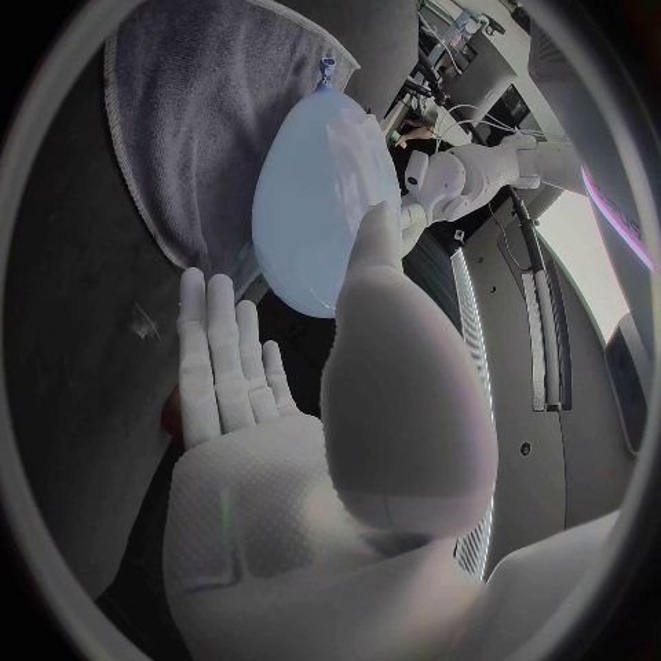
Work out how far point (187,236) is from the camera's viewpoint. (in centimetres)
Around 11.9 cm

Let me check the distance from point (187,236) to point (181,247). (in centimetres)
Around 1.0 cm

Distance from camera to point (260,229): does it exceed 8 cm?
Yes

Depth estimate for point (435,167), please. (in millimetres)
Around 236 mm

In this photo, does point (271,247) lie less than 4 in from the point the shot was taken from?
No

